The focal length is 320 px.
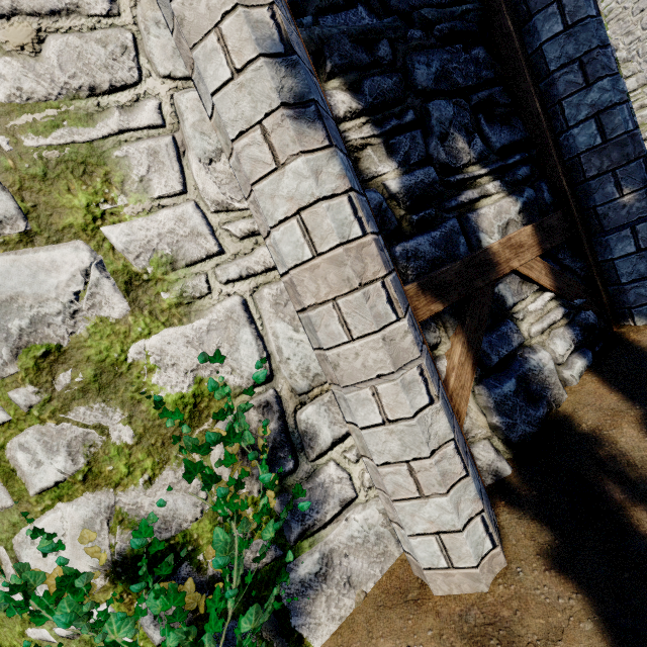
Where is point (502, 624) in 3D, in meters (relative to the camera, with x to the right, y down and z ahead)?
(0.95, 1.59, 1.71)

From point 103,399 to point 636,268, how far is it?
4290 mm

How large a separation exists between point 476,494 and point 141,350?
6.91 feet

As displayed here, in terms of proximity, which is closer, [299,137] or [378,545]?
[299,137]

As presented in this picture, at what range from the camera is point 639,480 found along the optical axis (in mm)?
1970

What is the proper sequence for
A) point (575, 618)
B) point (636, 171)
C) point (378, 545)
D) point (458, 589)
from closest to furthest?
point (575, 618) → point (458, 589) → point (378, 545) → point (636, 171)

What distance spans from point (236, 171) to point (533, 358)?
267cm

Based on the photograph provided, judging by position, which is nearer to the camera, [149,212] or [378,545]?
[149,212]

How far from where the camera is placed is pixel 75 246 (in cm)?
174

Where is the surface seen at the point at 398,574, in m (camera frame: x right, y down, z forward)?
(0.52, 1.74, 2.24)

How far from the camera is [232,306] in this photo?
202 cm

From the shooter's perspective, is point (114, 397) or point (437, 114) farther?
point (437, 114)

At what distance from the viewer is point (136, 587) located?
4.64 ft

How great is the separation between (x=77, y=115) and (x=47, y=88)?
0.18 meters

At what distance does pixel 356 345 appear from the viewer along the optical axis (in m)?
1.77

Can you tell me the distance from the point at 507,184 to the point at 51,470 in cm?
391

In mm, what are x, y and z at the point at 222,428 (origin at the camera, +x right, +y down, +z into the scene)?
(-609, 634, 1960)

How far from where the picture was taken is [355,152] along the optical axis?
2.51m

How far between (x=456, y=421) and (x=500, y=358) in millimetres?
818

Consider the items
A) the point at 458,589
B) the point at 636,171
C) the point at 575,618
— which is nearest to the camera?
the point at 575,618

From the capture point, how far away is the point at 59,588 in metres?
1.37

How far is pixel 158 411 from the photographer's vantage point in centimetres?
184

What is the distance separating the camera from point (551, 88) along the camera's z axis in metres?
2.86
